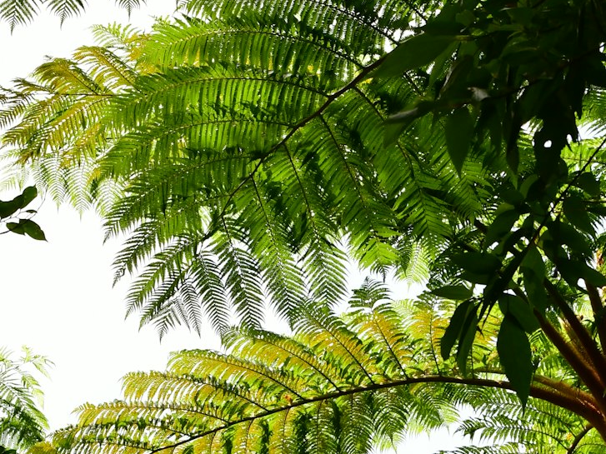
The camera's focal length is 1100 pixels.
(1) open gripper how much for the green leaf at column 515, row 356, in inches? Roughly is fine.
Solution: 2 in
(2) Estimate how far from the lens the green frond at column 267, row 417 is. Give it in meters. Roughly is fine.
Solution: 4.88 m
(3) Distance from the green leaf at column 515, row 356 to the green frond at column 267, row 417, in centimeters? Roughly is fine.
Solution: 312 cm
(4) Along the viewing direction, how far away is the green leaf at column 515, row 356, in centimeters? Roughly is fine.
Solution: 188 cm
